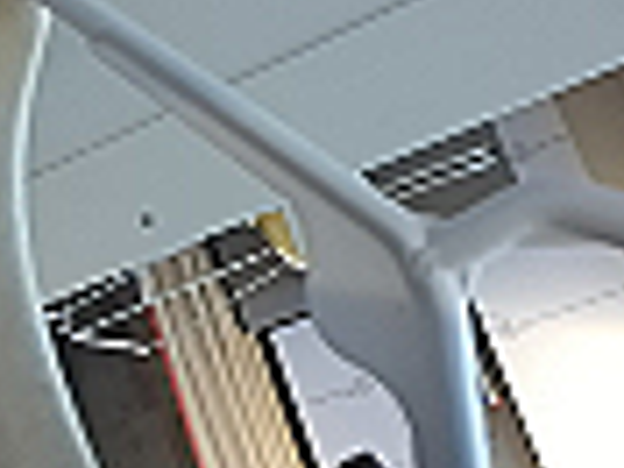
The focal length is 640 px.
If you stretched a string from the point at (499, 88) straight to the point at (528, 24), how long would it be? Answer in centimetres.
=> The distance is about 4.6 centimetres.
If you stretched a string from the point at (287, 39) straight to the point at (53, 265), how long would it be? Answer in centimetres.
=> The distance is about 25.4 centimetres.
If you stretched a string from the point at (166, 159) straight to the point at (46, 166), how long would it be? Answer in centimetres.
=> The distance is about 9.4 centimetres.
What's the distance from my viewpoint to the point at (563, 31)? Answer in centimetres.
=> Depth: 43.5 centimetres.
